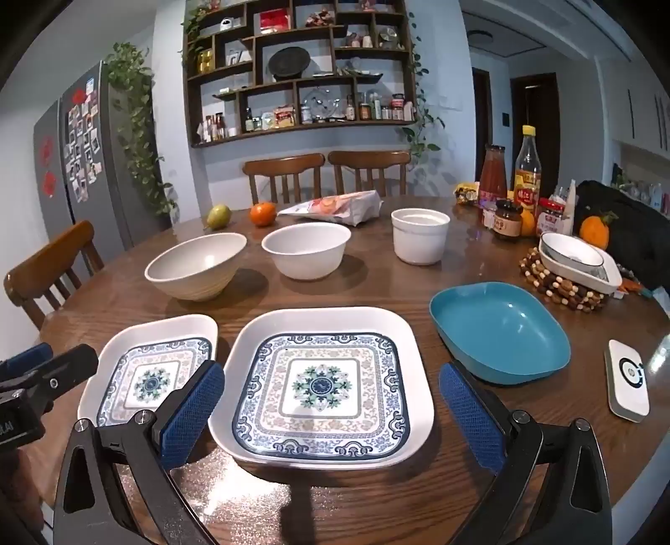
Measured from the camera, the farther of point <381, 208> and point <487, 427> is point <381, 208>.
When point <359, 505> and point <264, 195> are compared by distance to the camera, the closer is point <359, 505>.
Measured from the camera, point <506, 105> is 216.8 cm away.
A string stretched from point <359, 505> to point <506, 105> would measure 393.6 cm.
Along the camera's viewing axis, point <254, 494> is 11.0 cm out.
